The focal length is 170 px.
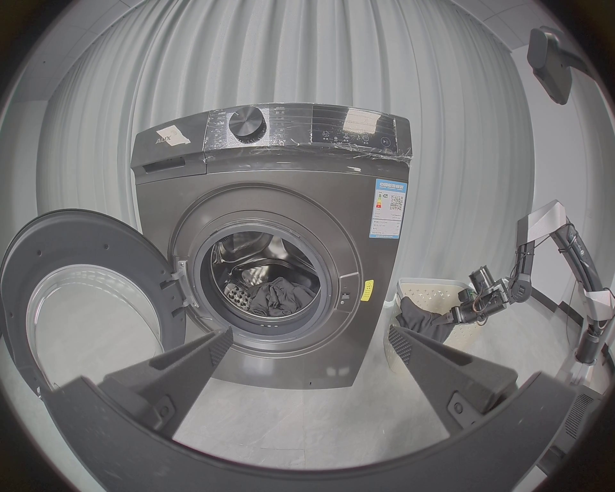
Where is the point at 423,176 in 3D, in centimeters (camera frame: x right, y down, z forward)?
(66.6, -39.5, 79.5)

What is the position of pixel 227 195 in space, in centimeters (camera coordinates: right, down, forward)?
(-15.0, -9.3, 28.9)

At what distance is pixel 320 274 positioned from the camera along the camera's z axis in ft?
1.118

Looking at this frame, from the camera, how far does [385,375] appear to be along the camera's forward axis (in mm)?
551

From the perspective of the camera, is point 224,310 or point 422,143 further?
point 422,143

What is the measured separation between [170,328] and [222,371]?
31.0 centimetres

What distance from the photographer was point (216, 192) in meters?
0.284

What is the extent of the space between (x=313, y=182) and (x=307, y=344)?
40.3cm

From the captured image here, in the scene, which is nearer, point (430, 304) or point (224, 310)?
point (224, 310)

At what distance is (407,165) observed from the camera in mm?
261

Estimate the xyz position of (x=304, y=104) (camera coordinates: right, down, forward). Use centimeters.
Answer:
(-0.5, -24.2, 23.5)

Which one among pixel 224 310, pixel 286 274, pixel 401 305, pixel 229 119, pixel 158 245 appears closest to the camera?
pixel 229 119

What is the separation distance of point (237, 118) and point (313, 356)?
586 mm

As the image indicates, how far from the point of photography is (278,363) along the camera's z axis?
17.20 inches

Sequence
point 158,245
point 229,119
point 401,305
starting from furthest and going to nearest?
point 401,305
point 158,245
point 229,119

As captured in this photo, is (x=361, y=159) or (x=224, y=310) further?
(x=224, y=310)

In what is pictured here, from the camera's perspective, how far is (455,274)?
3.227 feet

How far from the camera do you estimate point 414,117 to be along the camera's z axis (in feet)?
2.142

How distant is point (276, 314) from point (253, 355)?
0.146 m

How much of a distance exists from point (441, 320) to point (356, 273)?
37.3cm

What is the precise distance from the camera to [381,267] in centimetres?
33.4

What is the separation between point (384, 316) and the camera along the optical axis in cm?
89.4

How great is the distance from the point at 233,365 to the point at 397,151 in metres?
0.725
